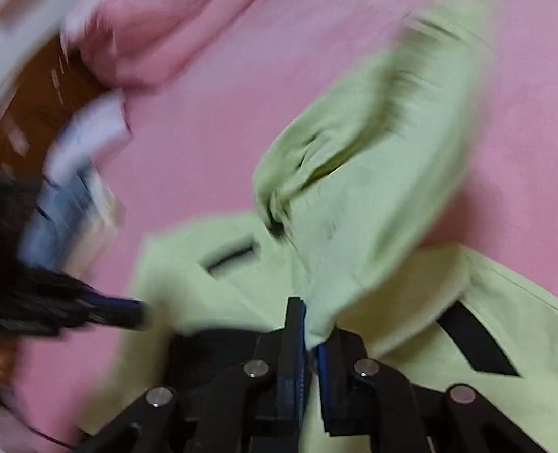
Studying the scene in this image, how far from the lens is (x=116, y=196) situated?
630mm

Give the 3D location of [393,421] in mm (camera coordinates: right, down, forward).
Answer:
(25, 45, 59)

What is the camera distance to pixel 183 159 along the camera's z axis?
1.784ft

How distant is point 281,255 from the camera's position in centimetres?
30.7

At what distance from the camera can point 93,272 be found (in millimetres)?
522

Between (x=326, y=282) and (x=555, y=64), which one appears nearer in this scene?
(x=326, y=282)

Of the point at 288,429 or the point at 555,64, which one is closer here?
the point at 288,429

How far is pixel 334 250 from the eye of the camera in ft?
0.446

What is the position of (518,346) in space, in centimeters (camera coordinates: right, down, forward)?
(16.1, 8.4, 15.8)

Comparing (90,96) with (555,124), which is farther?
(90,96)

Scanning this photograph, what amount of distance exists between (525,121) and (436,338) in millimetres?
242

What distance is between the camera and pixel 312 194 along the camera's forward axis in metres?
0.153

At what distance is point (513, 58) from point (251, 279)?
428 millimetres

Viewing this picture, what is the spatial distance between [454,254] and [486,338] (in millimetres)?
68

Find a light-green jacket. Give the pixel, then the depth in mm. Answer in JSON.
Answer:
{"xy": [373, 158], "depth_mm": 130}

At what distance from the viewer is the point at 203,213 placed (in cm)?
42.3

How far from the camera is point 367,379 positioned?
3.03 inches

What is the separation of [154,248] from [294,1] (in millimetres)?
838
